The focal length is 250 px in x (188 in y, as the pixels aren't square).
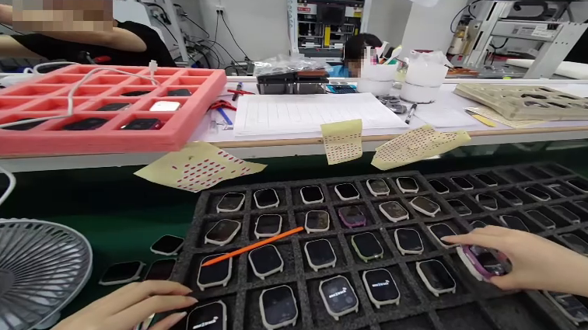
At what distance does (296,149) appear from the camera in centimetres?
42.5

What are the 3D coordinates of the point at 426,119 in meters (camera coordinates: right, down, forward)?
(0.266, -0.121, 0.449)

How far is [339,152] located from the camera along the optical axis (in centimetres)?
42.4

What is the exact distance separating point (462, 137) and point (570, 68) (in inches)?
45.33

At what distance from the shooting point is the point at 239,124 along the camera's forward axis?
429 mm

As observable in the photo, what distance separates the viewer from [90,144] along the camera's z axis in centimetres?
35.4

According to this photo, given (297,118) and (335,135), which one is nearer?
(335,135)

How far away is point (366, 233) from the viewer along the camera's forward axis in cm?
39.9

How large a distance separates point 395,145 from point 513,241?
0.238 m

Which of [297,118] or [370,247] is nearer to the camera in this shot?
[370,247]

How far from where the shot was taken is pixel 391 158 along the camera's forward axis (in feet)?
1.497

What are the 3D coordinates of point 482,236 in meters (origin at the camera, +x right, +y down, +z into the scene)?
(0.234, 0.117, 0.293)

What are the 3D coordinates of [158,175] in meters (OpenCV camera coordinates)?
(-0.209, 0.016, 0.441)

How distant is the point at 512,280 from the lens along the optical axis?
0.271 m

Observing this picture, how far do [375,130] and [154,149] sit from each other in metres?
0.340

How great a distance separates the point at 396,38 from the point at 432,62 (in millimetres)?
3049

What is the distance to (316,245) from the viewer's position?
39.0 cm

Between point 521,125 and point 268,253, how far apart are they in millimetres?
571

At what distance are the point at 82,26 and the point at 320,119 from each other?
37.97 inches

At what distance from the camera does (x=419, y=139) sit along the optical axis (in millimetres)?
414
